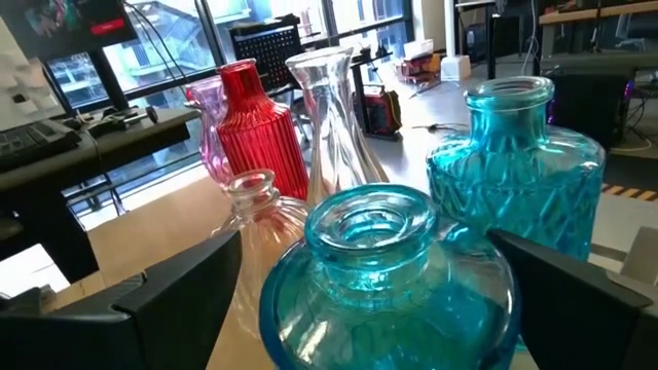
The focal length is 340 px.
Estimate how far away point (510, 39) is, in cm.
351.3
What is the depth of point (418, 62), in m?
4.189
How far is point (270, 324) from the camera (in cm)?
8.2
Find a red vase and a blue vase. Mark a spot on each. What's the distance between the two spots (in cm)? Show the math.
Red vase: at (257, 132), depth: about 24.5 cm
Blue vase: at (389, 292), depth: about 7.5 cm
Offset in the image plane: about 9.3 cm
Depth offset = 24.5 - 7.5 = 17.0 cm
Total distance = sqrt(offset in the image plane^2 + depth offset^2) = sqrt(9.3^2 + 17.0^2) = 19.4 cm
